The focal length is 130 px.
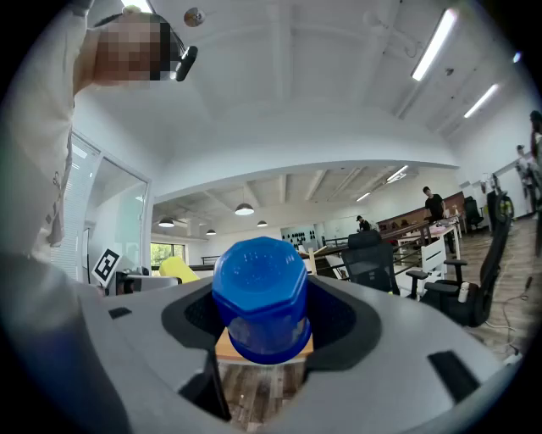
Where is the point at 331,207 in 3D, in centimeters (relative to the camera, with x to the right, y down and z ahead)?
(337.3, -41.0, 689.4)

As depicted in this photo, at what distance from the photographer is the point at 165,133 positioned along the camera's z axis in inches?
75.24

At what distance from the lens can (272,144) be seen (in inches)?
72.87

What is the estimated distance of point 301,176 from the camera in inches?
200.10

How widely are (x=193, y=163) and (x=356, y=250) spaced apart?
265.7 cm

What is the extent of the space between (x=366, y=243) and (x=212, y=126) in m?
3.026

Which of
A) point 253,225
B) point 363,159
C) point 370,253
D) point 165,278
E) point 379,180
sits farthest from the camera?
point 253,225

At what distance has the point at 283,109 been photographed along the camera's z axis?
199.0cm

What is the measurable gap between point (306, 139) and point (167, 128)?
2.671 meters

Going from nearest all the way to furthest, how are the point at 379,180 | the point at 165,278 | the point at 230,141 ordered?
the point at 165,278 < the point at 230,141 < the point at 379,180

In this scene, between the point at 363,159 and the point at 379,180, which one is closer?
the point at 363,159

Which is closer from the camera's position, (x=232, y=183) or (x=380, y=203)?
(x=232, y=183)

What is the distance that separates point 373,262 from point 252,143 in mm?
2239

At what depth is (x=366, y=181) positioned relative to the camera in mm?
4976

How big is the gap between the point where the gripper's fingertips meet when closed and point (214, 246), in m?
7.398

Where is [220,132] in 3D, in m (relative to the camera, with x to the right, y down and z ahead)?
(-0.938, -1.482, 1.993)

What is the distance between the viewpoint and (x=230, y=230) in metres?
6.765

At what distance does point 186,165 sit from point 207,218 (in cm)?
482.0

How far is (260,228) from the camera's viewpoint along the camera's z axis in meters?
6.879

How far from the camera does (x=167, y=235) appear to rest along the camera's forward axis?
4380 millimetres

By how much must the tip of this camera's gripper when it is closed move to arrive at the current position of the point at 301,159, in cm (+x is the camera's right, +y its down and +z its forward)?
(42.1, -84.2, 163.1)

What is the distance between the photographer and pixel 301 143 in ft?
5.966

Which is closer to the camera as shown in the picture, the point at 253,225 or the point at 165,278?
the point at 165,278

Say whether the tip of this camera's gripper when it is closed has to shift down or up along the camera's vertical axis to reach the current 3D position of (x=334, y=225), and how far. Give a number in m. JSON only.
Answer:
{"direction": "down", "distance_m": 0.519}

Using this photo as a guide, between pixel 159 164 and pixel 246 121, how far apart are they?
71.29 inches

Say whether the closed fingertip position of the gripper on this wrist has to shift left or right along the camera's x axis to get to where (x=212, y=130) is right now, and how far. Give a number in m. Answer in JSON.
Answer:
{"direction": "left", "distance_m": 1.120}

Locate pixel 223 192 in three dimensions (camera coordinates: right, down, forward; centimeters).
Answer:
(-200.7, -89.7, 507.3)
